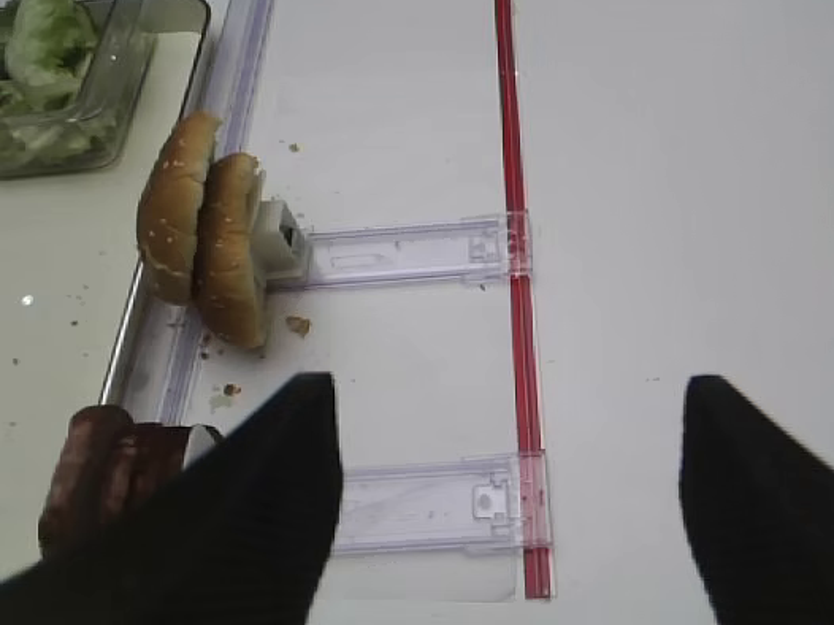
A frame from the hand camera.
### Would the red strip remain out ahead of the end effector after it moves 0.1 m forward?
Yes

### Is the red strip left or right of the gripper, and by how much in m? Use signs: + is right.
+0.009

